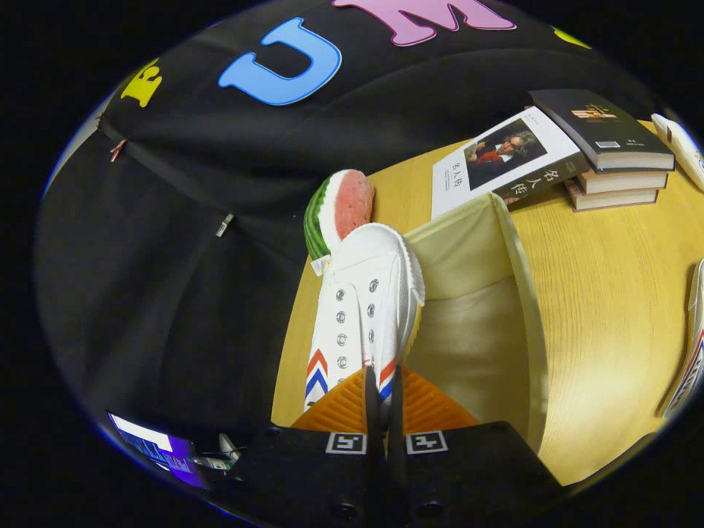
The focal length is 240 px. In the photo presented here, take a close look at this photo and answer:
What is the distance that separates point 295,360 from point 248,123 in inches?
31.06

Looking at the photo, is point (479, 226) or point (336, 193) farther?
point (336, 193)

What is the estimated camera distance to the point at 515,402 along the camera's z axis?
0.192 m

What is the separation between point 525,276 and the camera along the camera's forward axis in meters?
0.118

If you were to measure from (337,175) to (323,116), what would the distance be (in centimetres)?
24.4

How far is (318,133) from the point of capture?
596 millimetres

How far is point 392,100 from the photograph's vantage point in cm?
47.5

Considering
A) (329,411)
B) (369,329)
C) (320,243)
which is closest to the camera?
(329,411)

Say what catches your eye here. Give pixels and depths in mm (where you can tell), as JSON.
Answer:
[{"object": "white canvas shoe", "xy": [366, 293]}, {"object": "watermelon-slice toy", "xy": [339, 209], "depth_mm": 466}, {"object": "lit screen", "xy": [152, 447]}, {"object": "open beige fabric storage box", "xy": [523, 278], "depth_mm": 119}, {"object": "wooden table", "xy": [606, 293]}]

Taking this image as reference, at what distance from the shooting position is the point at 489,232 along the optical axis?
0.187m

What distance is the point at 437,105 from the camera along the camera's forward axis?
0.458 meters

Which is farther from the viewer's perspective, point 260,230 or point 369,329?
point 260,230

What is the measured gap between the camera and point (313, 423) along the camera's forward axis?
0.078 meters

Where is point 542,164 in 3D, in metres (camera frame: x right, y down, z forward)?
(0.225, -0.146, 0.201)

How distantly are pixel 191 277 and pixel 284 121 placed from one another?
2.326 feet

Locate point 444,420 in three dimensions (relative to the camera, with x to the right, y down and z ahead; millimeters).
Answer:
(35, 73, 73)

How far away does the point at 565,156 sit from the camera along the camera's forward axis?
0.168 meters

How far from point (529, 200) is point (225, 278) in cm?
101.2
